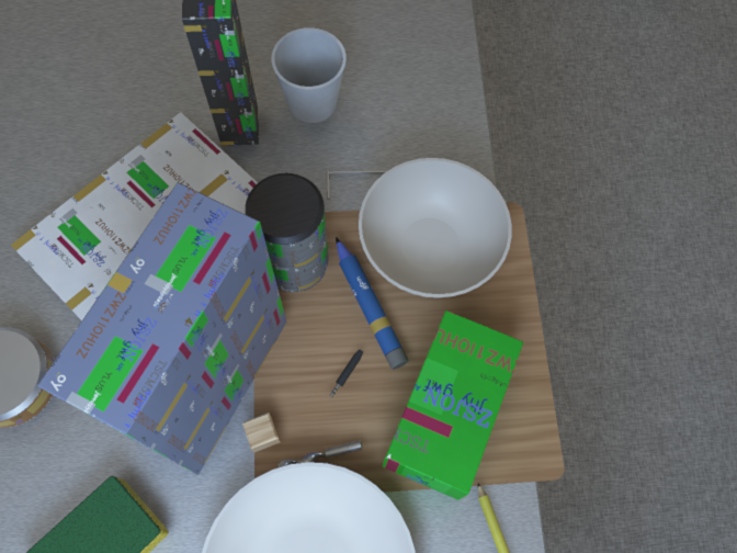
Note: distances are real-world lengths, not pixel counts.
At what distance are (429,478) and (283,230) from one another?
0.235m

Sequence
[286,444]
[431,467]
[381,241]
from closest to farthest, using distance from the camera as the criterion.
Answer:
[431,467] < [286,444] < [381,241]

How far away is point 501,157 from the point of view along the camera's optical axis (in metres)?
1.713

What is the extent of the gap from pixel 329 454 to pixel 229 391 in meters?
0.106

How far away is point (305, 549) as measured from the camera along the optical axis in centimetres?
62.5

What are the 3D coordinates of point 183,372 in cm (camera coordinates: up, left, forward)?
(-6.3, 12.2, 48.8)

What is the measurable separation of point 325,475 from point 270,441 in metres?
0.056

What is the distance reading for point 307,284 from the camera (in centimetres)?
69.9

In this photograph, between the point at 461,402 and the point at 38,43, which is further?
the point at 38,43

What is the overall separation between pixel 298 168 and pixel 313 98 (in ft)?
0.247

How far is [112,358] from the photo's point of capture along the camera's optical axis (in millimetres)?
457

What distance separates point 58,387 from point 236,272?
0.130m

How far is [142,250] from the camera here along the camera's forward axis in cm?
48.4

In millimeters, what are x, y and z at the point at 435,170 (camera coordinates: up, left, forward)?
(104, -66, 721)

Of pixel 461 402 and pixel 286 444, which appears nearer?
pixel 461 402

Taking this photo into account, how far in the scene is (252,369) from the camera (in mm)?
659

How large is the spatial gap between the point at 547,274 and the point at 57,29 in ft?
3.652

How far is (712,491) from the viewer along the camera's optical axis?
1449 millimetres

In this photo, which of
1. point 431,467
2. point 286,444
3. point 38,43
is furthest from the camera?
point 38,43

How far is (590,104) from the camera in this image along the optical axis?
177.1cm

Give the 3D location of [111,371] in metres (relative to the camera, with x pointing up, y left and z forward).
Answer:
(-0.058, 0.158, 0.454)

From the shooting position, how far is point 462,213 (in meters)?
0.735
